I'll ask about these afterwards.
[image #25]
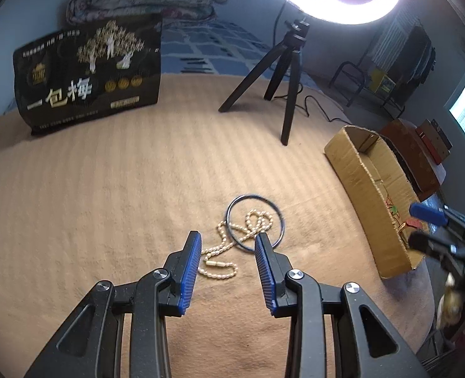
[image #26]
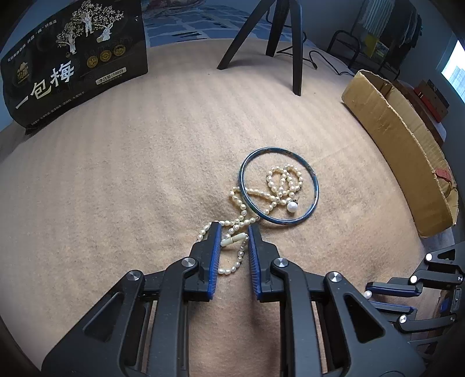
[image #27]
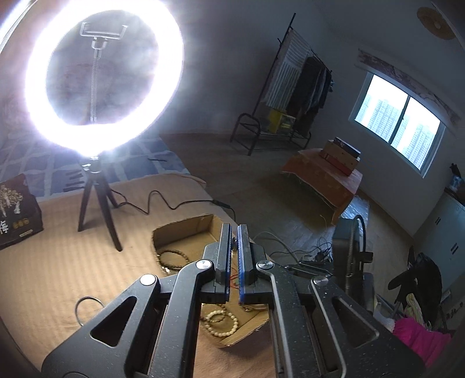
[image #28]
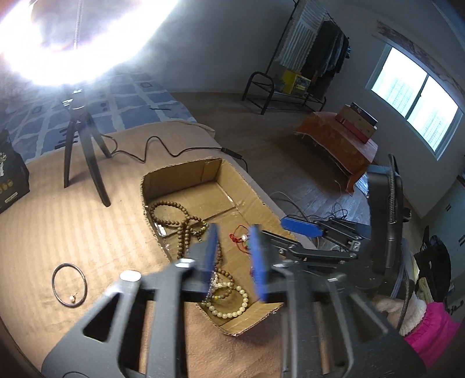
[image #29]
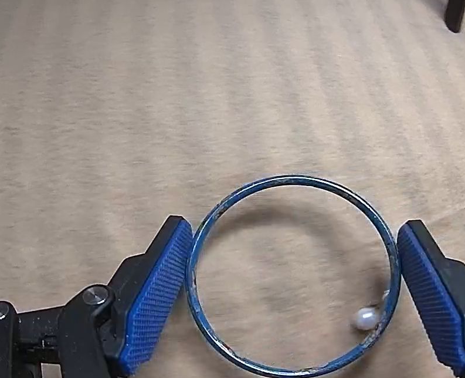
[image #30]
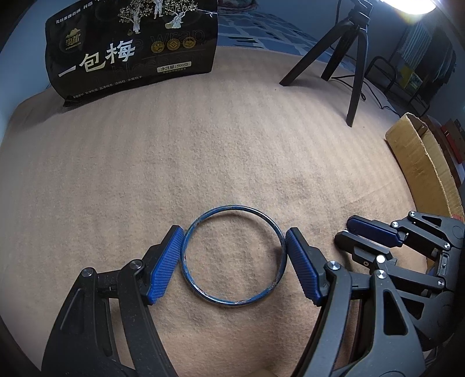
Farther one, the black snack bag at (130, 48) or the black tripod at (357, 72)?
Of the black snack bag at (130, 48) and the black tripod at (357, 72), the more distant from the viewpoint is the black tripod.

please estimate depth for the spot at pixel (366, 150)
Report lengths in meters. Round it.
The spot at pixel (366, 150) is at a depth of 0.19 m.

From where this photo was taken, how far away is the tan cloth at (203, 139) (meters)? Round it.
Judging by eye, the tan cloth at (203, 139) is 0.16 m from the camera.

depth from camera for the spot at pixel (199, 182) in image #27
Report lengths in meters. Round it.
The z-distance from the camera to the spot at pixel (199, 182) in image #27 is 0.63 m.

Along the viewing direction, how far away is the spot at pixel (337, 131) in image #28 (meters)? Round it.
The image puts the spot at pixel (337, 131) in image #28 at a depth of 1.23 m.

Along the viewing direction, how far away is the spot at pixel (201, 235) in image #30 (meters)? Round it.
The spot at pixel (201, 235) in image #30 has a depth from the camera of 0.12 m.

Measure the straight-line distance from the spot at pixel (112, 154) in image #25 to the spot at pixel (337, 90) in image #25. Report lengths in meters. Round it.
The distance separating the spot at pixel (112, 154) in image #25 and the spot at pixel (337, 90) in image #25 is roughly 2.09 m.

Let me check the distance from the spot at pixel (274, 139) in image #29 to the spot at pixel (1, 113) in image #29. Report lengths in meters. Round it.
The distance of the spot at pixel (274, 139) in image #29 from the spot at pixel (1, 113) in image #29 is about 0.13 m.

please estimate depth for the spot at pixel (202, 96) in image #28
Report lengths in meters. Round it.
From where the picture was taken, the spot at pixel (202, 96) in image #28 is about 1.56 m away.

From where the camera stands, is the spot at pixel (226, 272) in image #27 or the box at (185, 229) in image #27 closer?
Out of the spot at pixel (226, 272) in image #27 and the box at (185, 229) in image #27, closest to the camera is the spot at pixel (226, 272) in image #27.

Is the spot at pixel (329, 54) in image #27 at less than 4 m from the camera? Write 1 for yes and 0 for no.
1

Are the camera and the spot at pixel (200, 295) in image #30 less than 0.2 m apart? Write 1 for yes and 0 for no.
1

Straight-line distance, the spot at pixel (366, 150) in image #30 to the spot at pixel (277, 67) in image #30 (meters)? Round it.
Taking depth into account, the spot at pixel (366, 150) in image #30 and the spot at pixel (277, 67) in image #30 are 0.20 m apart.

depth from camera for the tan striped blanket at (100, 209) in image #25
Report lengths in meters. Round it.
In camera coordinates, the tan striped blanket at (100, 209) in image #25 has a depth of 0.17 m.

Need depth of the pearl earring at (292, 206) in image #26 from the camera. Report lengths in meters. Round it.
From where the picture was taken, the pearl earring at (292, 206) in image #26 is about 0.13 m away.

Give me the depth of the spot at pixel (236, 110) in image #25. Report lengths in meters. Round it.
The distance from the camera to the spot at pixel (236, 110) in image #25 comes out to 0.32 m.

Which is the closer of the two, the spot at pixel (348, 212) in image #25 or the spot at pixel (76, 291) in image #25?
The nearer to the camera, of the spot at pixel (348, 212) in image #25 and the spot at pixel (76, 291) in image #25, is the spot at pixel (76, 291) in image #25.

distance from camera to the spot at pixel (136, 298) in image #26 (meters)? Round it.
From the lens, the spot at pixel (136, 298) in image #26 is about 0.05 m away.

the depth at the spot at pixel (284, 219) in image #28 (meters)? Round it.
Relative to the camera, the spot at pixel (284, 219) in image #28 sits at a depth of 0.23 m.

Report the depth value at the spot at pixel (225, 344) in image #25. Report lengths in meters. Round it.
From the lens, the spot at pixel (225, 344) in image #25 is about 0.13 m away.

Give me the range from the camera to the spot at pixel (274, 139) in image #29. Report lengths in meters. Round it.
The z-distance from the camera to the spot at pixel (274, 139) in image #29 is 0.14 m.

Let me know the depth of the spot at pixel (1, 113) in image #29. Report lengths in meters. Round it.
The distance between the lens and the spot at pixel (1, 113) in image #29 is 0.14 m.

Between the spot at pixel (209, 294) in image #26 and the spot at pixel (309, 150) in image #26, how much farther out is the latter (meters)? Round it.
The depth gap between the spot at pixel (209, 294) in image #26 and the farther spot at pixel (309, 150) in image #26 is 0.10 m.

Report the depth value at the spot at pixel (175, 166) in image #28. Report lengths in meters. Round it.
The depth of the spot at pixel (175, 166) in image #28 is 0.29 m.

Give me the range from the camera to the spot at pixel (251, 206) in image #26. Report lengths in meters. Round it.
The distance from the camera to the spot at pixel (251, 206) in image #26 comes out to 0.13 m.

